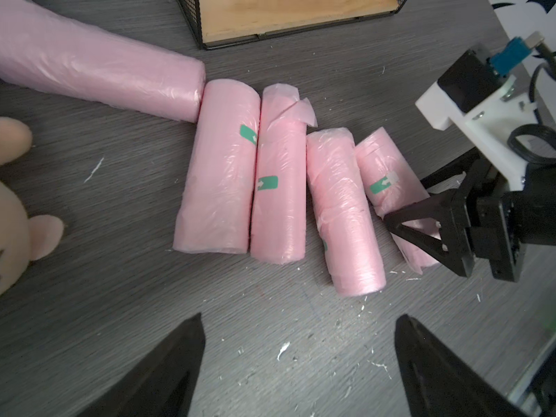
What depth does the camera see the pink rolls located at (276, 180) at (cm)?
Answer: 18.9cm
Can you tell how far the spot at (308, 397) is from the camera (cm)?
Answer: 20.7cm
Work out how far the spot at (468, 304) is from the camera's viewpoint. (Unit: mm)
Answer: 266mm
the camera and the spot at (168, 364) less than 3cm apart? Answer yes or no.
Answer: No
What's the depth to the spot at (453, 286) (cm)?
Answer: 26.6cm
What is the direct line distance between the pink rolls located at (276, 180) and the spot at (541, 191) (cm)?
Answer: 18.0cm
